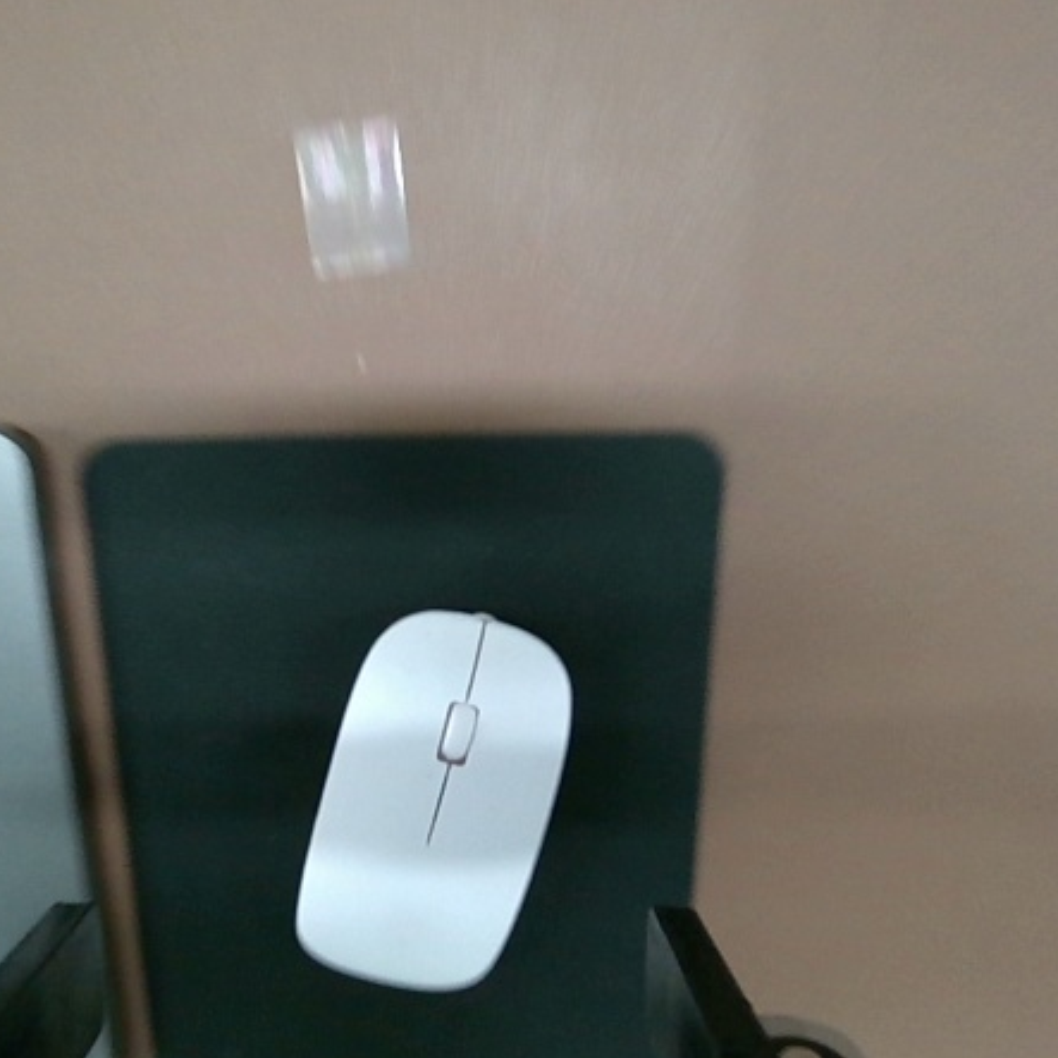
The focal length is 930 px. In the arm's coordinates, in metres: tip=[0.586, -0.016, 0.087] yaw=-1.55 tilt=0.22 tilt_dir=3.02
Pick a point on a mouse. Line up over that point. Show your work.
Mouse: at (433, 796)
Where the gripper would land: (405, 718)
Offset right in the image ≈ 0.008 m
Offset up in the image ≈ -0.021 m
Image right, in the arm's axes = (cos(yaw), sin(yaw)) = (cos(-1.55), sin(-1.55)) = (0.021, -1.000)
Image up, in the arm's axes = (-sin(yaw), cos(yaw)) = (1.000, 0.021)
Move = offset right × image right + offset up × image up = 0.008 × (0.021, -1.000) + (-0.021) × (1.000, 0.021) = (-0.021, -0.008) m
New position = tip + move = (0.586, -0.016) + (-0.021, -0.008) = (0.565, -0.024) m
Length of the move = √((-0.021)² + (-0.008)²) = 0.022 m
Lined up before the move (within 0.02 m)? 0.022 ≥ 0.02, so no
